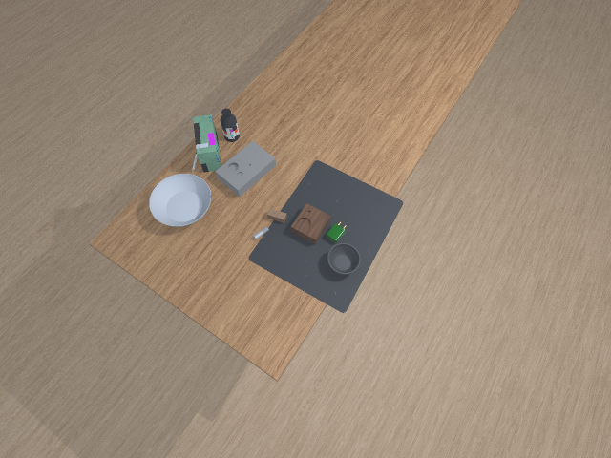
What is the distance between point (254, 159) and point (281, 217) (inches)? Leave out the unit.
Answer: 8.8
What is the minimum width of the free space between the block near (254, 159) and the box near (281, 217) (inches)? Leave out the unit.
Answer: 4.4
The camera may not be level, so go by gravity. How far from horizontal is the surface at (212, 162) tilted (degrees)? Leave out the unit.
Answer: 90
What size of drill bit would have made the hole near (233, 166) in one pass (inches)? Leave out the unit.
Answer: 1.3
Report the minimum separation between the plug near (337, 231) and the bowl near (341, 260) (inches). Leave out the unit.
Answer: 0.8
